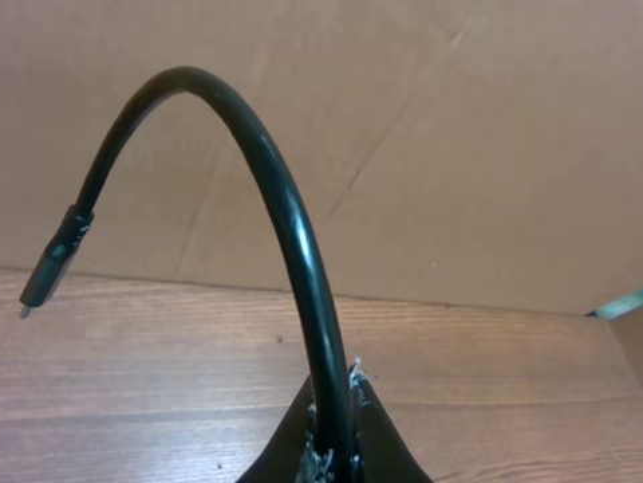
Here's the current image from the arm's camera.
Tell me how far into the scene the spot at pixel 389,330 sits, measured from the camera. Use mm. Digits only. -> 677
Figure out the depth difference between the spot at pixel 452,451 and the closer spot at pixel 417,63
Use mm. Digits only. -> 246
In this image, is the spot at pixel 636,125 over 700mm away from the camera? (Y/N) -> N
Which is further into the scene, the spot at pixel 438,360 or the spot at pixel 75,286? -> spot at pixel 438,360
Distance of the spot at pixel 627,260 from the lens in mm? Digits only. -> 704
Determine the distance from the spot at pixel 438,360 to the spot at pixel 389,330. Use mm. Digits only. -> 95
